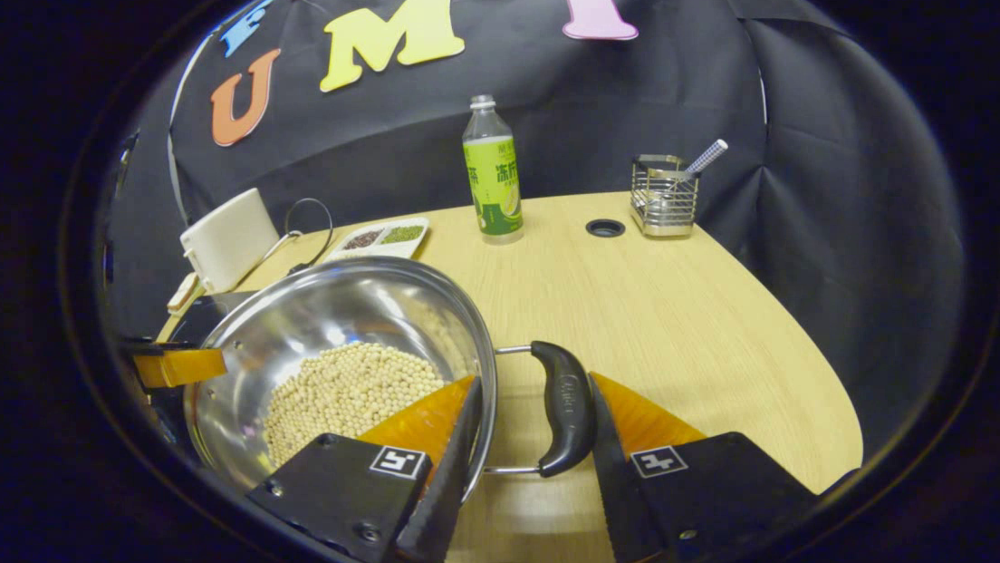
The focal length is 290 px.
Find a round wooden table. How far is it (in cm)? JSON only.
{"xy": [670, 316], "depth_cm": 24.0}
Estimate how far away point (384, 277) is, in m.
0.219
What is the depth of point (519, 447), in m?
0.154
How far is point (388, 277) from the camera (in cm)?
21.9
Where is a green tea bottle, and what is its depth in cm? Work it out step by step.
Position in the image: (493, 170)
Edge pixels: (466, 168), (517, 161)
Apparent span = √((517 - 466)² + (168 - 161)²) = 51 px
True span ≈ 6.2 cm
Distance = focal length × true span / apparent span = 290 × 6.2 / 51 = 35.3 cm
